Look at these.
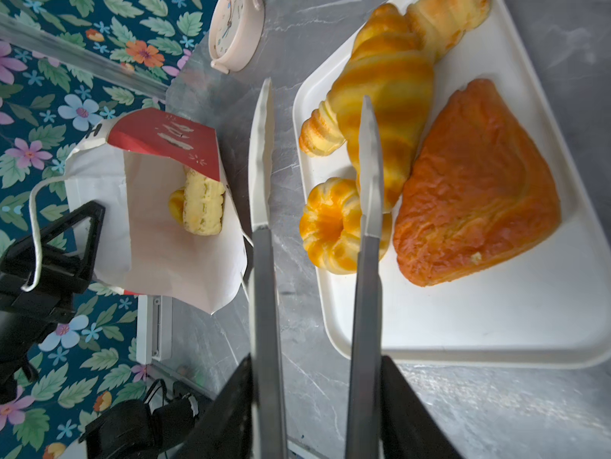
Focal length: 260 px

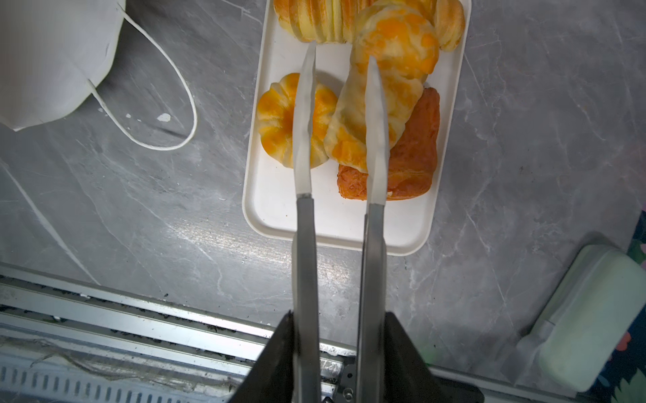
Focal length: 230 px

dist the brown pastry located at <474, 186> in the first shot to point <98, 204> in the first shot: 353 millimeters
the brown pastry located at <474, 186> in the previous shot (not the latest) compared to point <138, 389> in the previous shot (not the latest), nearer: the brown pastry located at <474, 186> in the previous shot (not the latest)
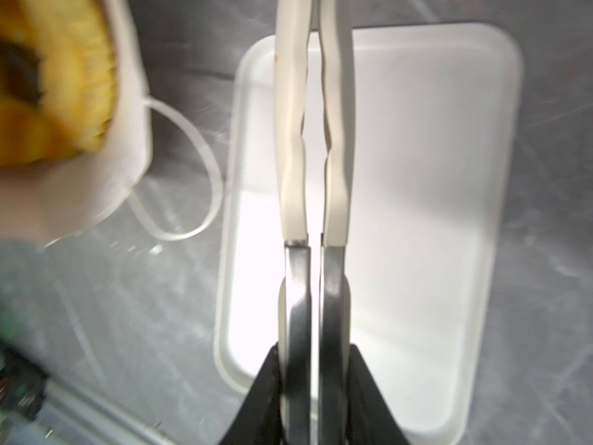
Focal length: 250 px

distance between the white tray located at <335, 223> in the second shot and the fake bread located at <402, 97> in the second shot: 146 millimeters
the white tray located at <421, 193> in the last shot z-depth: 192 millimeters
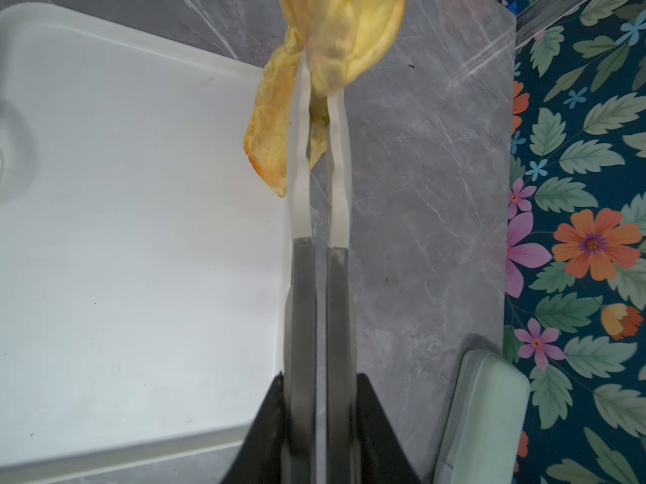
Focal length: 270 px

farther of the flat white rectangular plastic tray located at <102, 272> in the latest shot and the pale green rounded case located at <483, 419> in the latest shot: the pale green rounded case
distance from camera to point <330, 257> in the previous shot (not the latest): 72 millimeters
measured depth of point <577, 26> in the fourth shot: 413 millimeters
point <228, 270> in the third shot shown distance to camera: 253 millimeters
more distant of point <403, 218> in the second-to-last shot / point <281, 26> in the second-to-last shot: point <403, 218> in the second-to-last shot
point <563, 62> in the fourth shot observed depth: 423 millimeters
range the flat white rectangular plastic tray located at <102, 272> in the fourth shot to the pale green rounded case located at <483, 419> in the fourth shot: 377 millimeters
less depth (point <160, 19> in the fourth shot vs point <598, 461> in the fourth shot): point <160, 19> in the fourth shot
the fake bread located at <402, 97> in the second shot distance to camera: 195 millimeters
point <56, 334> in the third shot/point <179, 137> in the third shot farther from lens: point <56, 334> in the third shot
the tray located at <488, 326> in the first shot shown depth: 183 millimeters
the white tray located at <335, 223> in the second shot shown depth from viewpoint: 271 millimeters
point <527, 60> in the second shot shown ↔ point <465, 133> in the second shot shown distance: 115 millimeters
